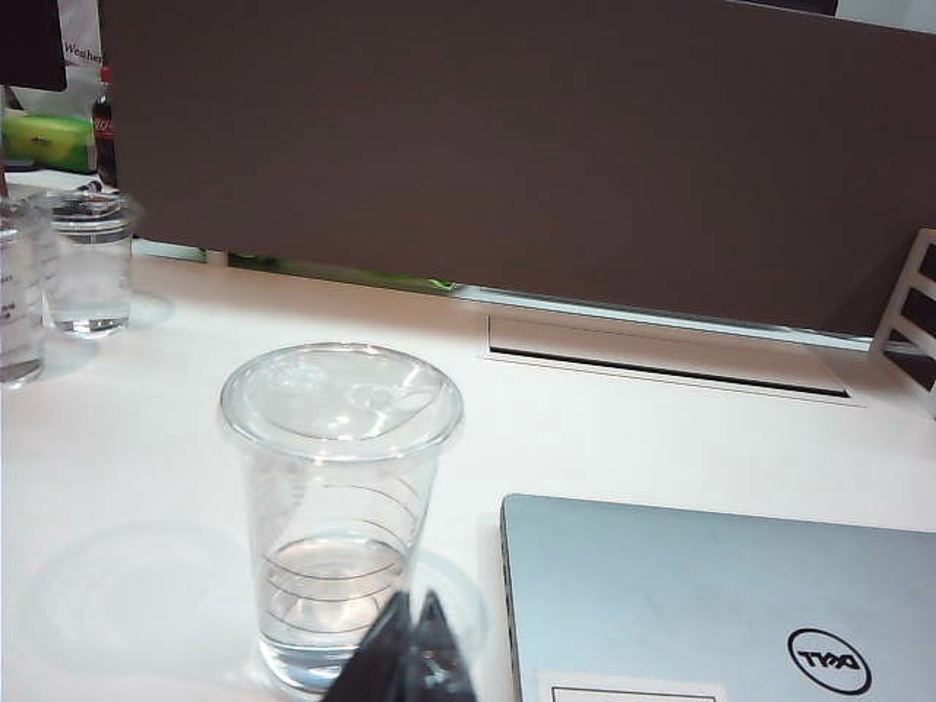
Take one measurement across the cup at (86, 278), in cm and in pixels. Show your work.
Actual size ≈ 12.2 cm
Endpoints: (86, 192), (86, 337)
Size in pixels = 337 - 192 = 145 px
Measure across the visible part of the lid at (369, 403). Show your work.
Actual size ≈ 9.1 cm
Endpoints: (221, 403), (461, 403)
Size in pixels = 461 - 221 = 240 px
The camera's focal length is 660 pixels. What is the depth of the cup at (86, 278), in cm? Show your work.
Distance from the camera = focal length · actual size / size in pixels = 660 · 12.2 / 145 = 55.5 cm
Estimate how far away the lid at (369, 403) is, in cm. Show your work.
Distance from the camera = focal length · actual size / size in pixels = 660 · 9.1 / 240 = 25.0 cm
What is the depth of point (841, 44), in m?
0.633
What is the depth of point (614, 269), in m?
0.748
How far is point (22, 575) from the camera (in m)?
0.338
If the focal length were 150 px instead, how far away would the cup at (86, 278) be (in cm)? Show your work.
Distance from the camera = focal length · actual size / size in pixels = 150 · 12.2 / 145 = 12.6 cm
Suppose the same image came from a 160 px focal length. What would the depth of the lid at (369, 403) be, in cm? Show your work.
Distance from the camera = focal length · actual size / size in pixels = 160 · 9.1 / 240 = 6.1 cm
